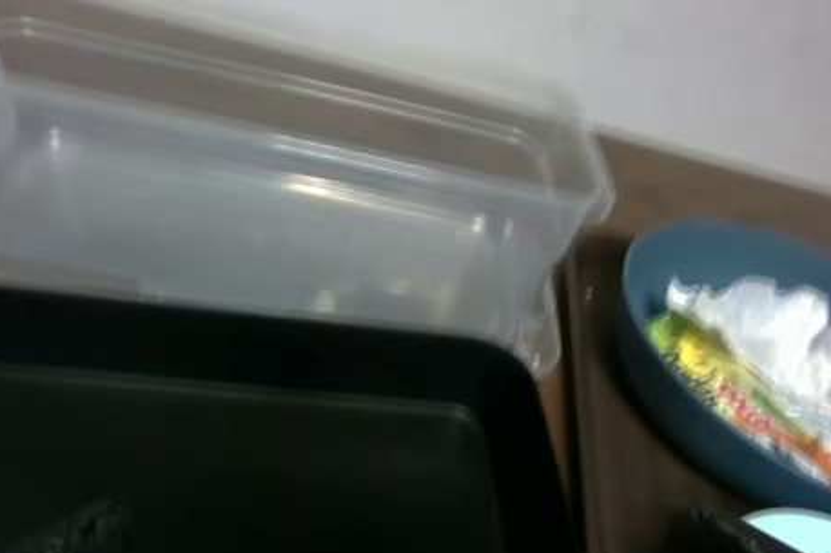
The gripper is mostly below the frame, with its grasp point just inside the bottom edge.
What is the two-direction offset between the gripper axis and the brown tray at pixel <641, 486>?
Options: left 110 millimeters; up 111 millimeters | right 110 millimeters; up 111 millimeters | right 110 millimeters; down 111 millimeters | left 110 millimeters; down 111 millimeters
right 110 millimeters; down 111 millimeters
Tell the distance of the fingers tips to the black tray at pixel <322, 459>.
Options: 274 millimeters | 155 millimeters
155 millimeters
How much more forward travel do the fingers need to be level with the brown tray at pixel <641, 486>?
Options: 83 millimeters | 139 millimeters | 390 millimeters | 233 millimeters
139 millimeters
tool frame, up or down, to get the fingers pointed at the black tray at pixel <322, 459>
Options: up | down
down
